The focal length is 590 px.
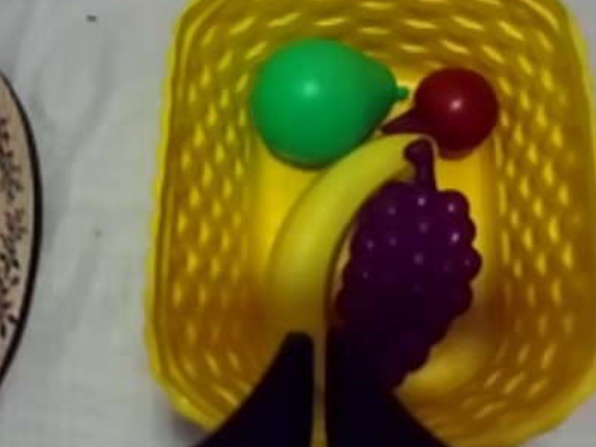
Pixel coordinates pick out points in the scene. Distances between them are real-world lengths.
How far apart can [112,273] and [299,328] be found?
11.9cm

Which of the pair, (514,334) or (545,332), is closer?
(545,332)

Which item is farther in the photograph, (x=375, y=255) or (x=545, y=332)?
(x=375, y=255)

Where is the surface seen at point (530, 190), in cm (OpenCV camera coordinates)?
(11.7, -1.7, 28.3)

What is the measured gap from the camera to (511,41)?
0.274 m

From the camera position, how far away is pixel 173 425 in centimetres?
30.7

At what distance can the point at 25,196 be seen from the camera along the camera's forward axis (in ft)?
1.090

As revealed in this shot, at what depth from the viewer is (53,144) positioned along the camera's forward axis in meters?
0.353

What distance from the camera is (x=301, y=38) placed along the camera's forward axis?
0.302 meters

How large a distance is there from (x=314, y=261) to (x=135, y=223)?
0.377 ft

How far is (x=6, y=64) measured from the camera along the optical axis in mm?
371

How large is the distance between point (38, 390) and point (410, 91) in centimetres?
28.2

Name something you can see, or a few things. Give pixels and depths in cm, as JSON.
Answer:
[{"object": "pear", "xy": [317, 97], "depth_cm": 28.4}, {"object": "banana", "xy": [317, 228], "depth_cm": 29.0}]

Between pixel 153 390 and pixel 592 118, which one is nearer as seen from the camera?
pixel 592 118

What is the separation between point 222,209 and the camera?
0.284 meters

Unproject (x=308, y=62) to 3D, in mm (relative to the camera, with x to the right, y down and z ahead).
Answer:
(5, -79, 283)

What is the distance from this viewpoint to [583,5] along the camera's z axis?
35.1 centimetres

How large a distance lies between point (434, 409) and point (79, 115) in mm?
273
